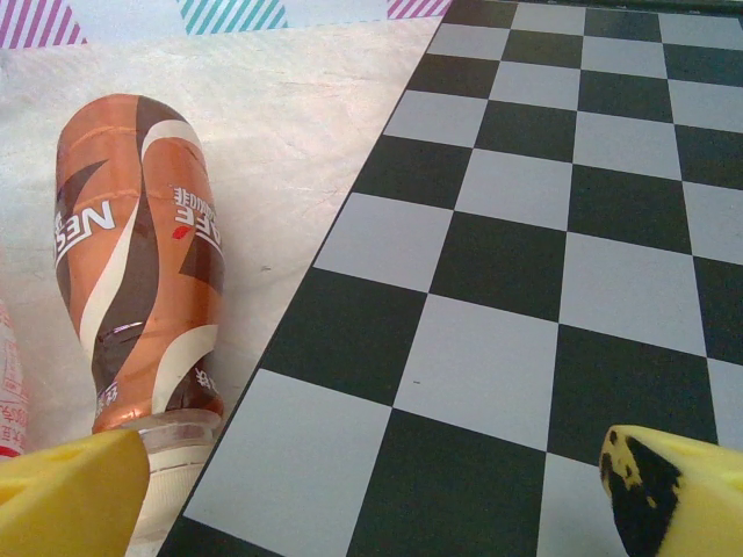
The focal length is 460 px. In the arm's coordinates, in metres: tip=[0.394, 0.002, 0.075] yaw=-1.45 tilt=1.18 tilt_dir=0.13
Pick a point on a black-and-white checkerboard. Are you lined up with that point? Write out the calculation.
Black-and-white checkerboard: pixel (523, 232)
Spot straight below the gripper: (375, 484)
Gap right in the image ≈ 0.052 m
Gap up in the image ≈ 0.081 m
Image right, in the arm's axes = (cos(yaw), sin(yaw)) = (cos(-1.45), sin(-1.45)) = (0.121, -0.993)
Image up, in the arm's axes = (-sin(yaw), cos(yaw)) = (0.993, 0.121)
Move = gap right · image right + gap up · image up = 0.052 · (0.121, -0.993) + 0.081 · (0.993, 0.121) = (0.087, -0.042) m
Goal = tip + move = (0.394, 0.002) + (0.087, -0.042) = (0.481, -0.040) m
Length of the move = √(0.087² + (-0.042)²) = 0.097 m
Lined up (within 0.02 m)? 0.097 ≥ 0.02, so no
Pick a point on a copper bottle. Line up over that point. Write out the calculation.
Copper bottle: pixel (139, 255)
Spot straight below the gripper: (375, 484)
Gap right in the image ≈ -0.075 m
Gap up in the image ≈ 0.068 m
Image right, in the arm's axes = (cos(yaw), sin(yaw)) = (cos(-1.45), sin(-1.45)) = (0.121, -0.993)
Image up, in the arm's axes = (-sin(yaw), cos(yaw)) = (0.993, 0.121)
Move = gap right · image right + gap up · image up = -0.075 · (0.121, -0.993) + 0.068 · (0.993, 0.121) = (0.058, 0.083) m
Goal = tip + move = (0.394, 0.002) + (0.058, 0.083) = (0.452, 0.085) m
Length of the move = √(0.058² + 0.083²) = 0.101 m
Already lined up (within 0.02 m)? 0.101 ≥ 0.02, so no
